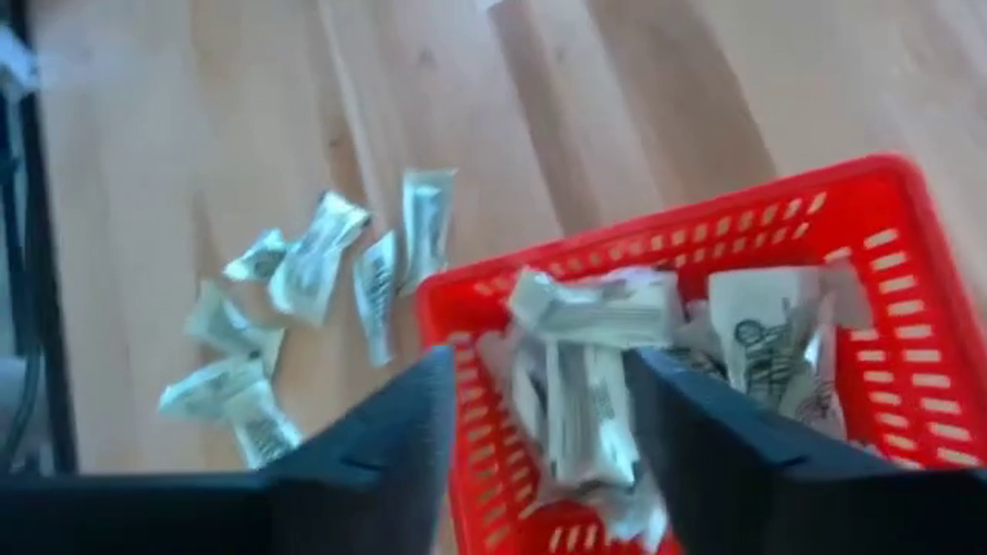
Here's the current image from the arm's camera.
How far to the side of the end effector does the red basket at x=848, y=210 lie? Looks like 9.5 cm right.
Tell me how much farther the gripper must advance to line up with the red basket. 5.3 cm forward.
